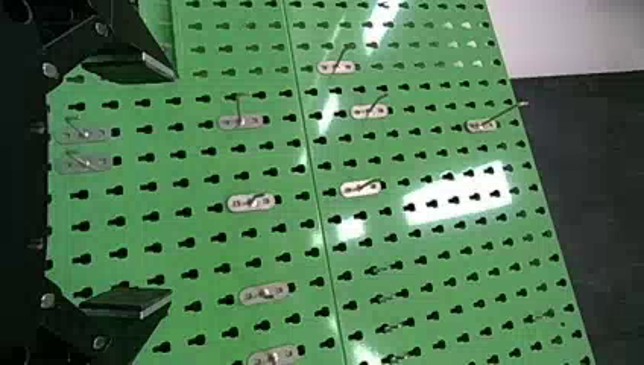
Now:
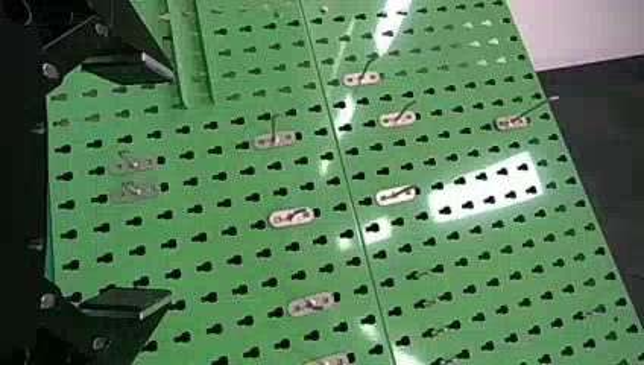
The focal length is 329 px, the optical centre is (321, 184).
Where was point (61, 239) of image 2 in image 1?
out of view
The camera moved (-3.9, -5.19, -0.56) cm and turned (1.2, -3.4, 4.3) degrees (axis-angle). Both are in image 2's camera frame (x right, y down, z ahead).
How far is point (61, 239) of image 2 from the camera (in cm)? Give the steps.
In image 1: out of view, so can't triangulate
Estimated depth ≈ 49.2 cm
